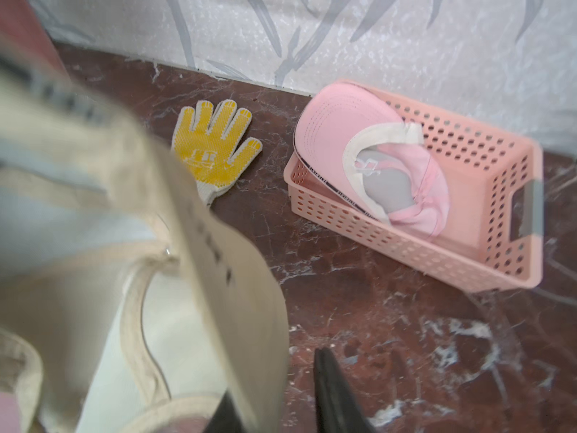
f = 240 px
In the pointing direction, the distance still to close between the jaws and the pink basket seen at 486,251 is 215 mm.
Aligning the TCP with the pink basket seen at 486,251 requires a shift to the right.
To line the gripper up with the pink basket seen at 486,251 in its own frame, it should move 267 mm right and 96 mm down.
